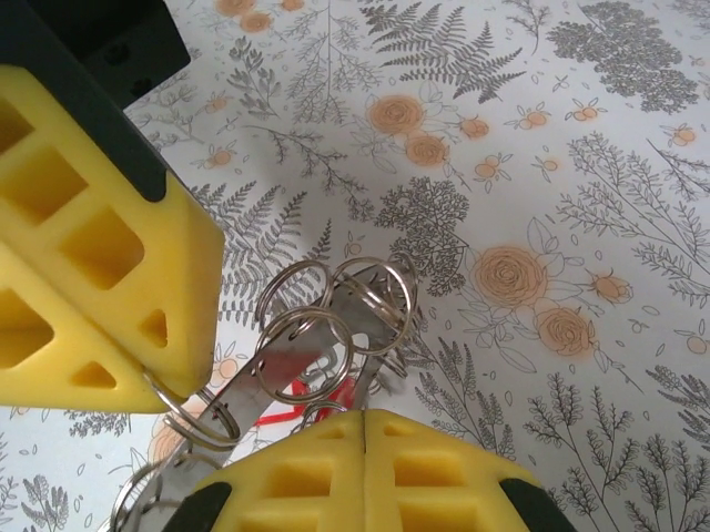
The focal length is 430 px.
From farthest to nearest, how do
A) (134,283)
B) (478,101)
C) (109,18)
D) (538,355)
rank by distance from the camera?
(478,101)
(538,355)
(109,18)
(134,283)

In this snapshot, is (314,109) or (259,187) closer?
(259,187)

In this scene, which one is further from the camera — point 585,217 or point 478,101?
point 478,101

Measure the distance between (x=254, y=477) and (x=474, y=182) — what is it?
250mm

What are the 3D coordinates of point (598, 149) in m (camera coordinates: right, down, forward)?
(0.160, -0.078, 0.286)

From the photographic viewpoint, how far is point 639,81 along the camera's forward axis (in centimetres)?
31.3

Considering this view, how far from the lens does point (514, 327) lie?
23.3cm

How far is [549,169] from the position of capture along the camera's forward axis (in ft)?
0.925

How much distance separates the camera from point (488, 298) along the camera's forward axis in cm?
24.2

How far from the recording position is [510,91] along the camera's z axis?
31.8 centimetres

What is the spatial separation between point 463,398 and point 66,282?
0.191 m

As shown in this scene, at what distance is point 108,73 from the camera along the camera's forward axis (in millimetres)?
112

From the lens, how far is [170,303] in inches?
2.90

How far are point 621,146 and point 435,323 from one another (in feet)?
0.588

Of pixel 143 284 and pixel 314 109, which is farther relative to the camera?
pixel 314 109

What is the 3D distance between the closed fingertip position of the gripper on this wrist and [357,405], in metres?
0.126

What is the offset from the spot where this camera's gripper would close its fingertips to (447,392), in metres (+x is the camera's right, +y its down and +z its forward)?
(0.044, 0.029, 0.127)

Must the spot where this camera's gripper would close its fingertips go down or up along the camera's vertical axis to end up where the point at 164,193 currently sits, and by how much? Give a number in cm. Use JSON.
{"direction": "up", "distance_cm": 4.8}

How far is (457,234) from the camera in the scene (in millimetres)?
264

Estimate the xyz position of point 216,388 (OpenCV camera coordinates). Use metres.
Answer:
(-0.076, 0.066, 0.232)

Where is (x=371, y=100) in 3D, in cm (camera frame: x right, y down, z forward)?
(1.0, -12.5, 32.7)

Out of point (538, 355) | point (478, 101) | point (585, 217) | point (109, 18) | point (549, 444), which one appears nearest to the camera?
point (109, 18)

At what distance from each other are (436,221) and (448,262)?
0.030 m

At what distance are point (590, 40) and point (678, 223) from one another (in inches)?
6.87

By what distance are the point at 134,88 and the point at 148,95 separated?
271 millimetres

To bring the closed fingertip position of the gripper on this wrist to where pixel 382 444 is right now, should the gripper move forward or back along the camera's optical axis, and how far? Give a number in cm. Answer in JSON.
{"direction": "back", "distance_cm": 2.0}

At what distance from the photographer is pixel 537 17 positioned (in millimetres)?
358
